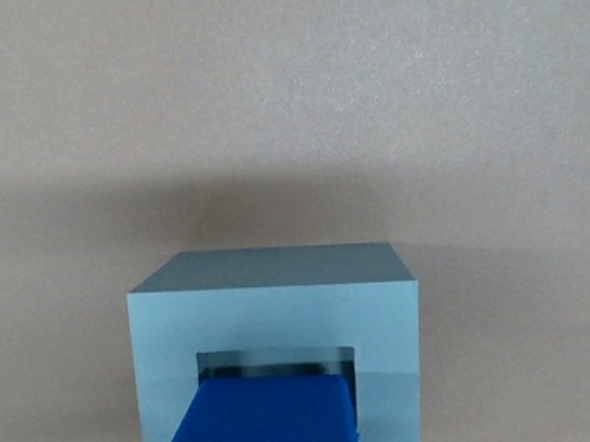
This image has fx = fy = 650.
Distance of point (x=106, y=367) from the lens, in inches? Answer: approximately 11.3 in
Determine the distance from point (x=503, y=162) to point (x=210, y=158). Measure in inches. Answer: approximately 4.8 in
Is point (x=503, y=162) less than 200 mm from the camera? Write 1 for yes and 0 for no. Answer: 0
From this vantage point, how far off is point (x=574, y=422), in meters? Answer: approximately 0.283 m
